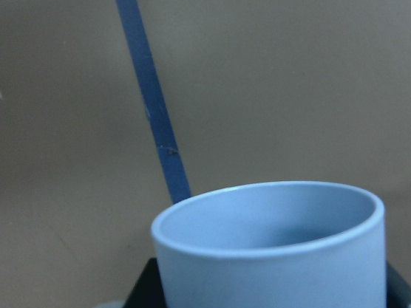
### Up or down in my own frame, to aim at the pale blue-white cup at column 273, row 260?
up

